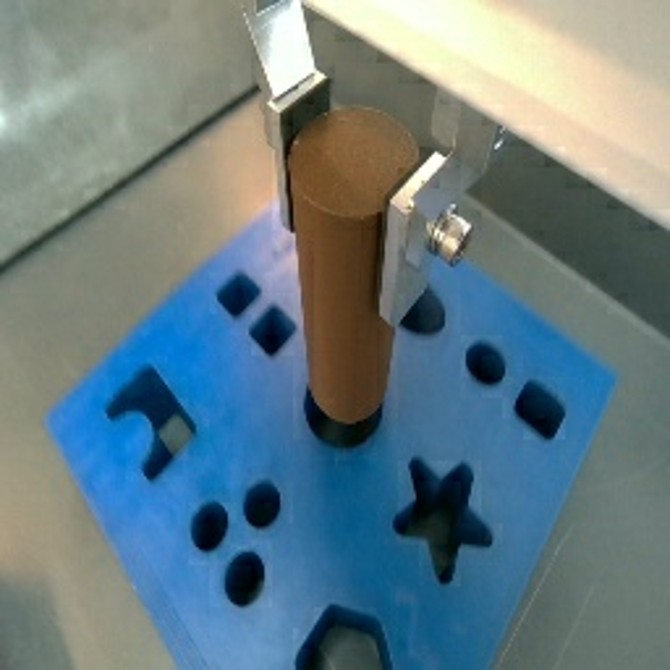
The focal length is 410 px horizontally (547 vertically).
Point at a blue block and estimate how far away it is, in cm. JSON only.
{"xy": [242, 535], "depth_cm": 19.5}
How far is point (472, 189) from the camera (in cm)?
35.9
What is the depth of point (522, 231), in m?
0.339
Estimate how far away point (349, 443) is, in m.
0.213
